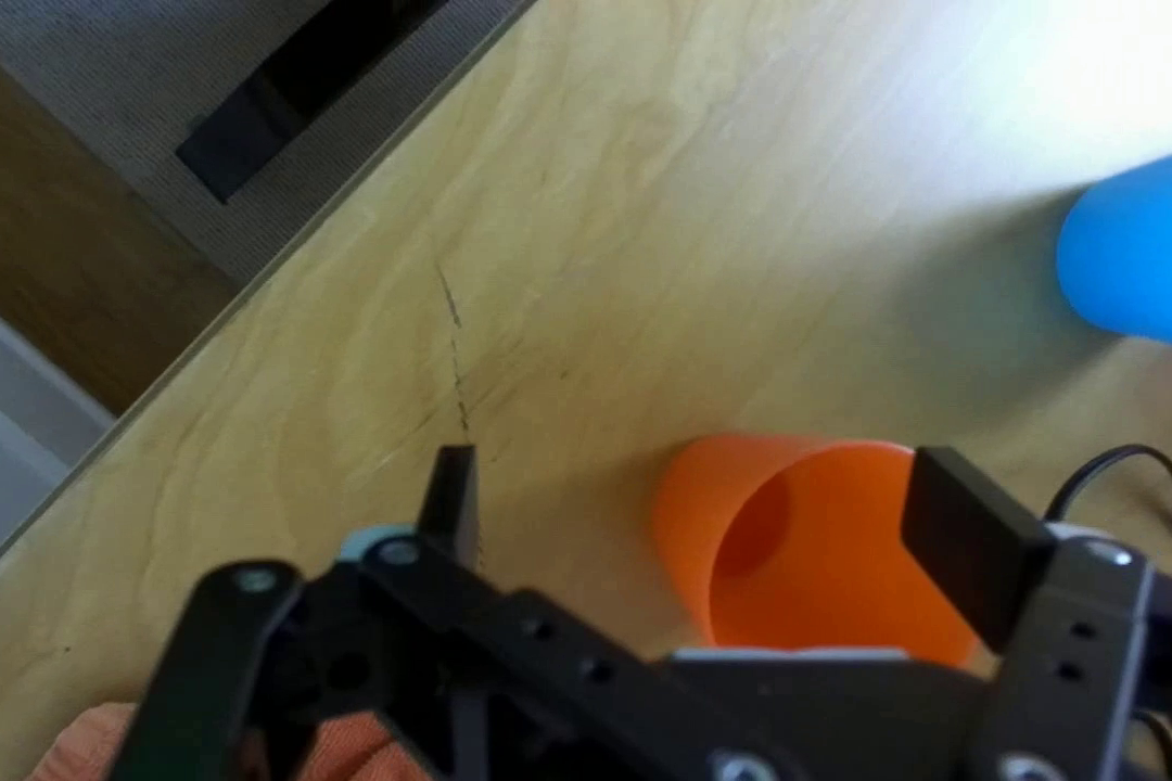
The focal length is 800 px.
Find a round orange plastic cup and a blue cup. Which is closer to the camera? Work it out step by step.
Round orange plastic cup: pixel (794, 571), depth ≈ 27.3 cm
Blue cup: pixel (1142, 245), depth ≈ 24.6 cm
Compare the depths: 24.6 < 27.3
Closer: blue cup
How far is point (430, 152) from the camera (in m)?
0.253
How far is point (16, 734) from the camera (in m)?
0.252
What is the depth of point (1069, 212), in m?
0.285
